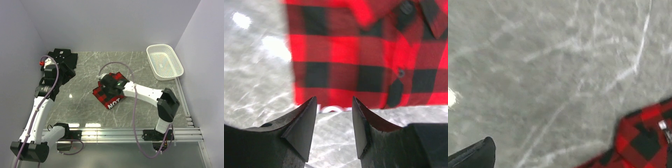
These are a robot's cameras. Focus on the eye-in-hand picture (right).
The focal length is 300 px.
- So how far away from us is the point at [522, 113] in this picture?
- 0.388 m
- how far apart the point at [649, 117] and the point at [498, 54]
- 0.227 m
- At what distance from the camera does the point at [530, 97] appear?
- 0.394 m
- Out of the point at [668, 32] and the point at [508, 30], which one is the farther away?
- The point at [668, 32]
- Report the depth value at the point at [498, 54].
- 0.386 m
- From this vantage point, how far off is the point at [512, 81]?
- 0.389 m
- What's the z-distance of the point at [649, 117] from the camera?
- 0.433 m
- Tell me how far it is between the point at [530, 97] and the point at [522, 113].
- 0.022 m
